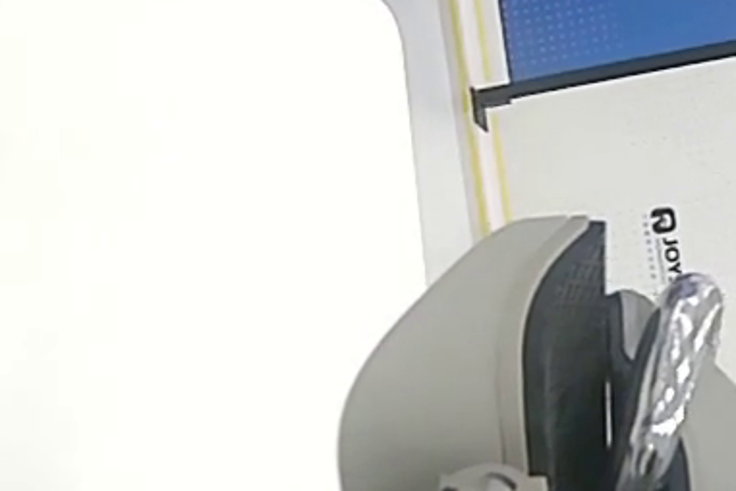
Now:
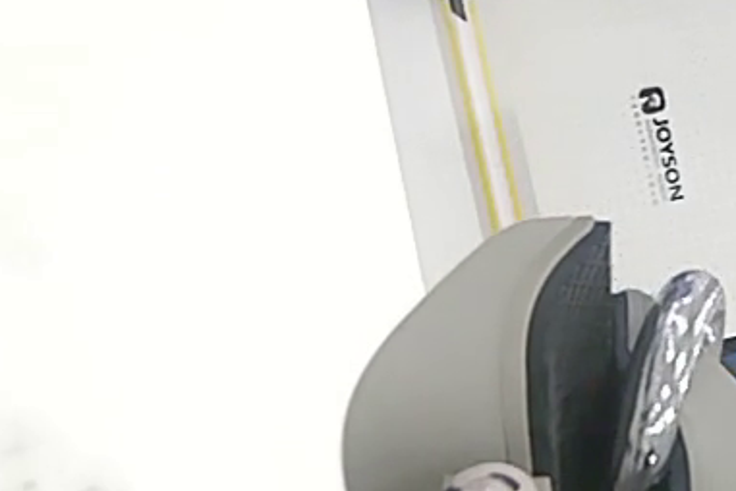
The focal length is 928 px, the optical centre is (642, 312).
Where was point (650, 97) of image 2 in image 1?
[661, 217]
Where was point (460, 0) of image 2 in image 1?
[484, 113]
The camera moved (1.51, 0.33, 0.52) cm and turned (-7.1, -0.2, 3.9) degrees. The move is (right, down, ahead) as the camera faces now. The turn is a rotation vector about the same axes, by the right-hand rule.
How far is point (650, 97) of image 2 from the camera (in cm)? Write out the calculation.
In image 1: (661, 217)
Lens distortion: small
Without the rotation = (661, 217) rotated by (7.1, 0.2, -3.9) degrees = (654, 98)
Parallax in x = 654 - 650 = 4 px, too small to triangulate
Depth ≈ 314.6 cm
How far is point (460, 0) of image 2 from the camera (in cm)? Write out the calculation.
In image 1: (484, 113)
Lens distortion: small
Without the rotation = (484, 113) rotated by (7.1, 0.2, -3.9) degrees = (464, 1)
Parallax in x = 464 - 460 = 4 px, too small to triangulate
Depth ≈ 319.3 cm
